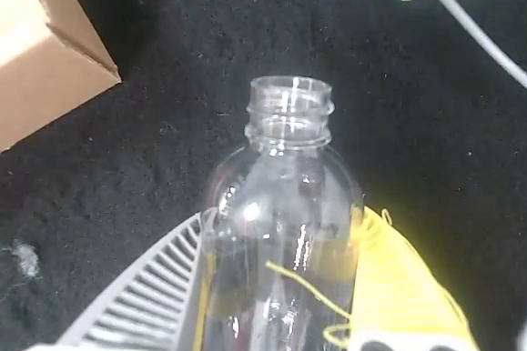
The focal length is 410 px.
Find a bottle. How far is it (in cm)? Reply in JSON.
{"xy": [253, 339], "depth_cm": 10.3}
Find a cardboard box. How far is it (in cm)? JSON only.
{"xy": [57, 65], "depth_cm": 13.2}
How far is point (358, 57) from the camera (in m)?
0.17
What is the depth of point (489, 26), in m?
0.17
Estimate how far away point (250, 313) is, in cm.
10.3
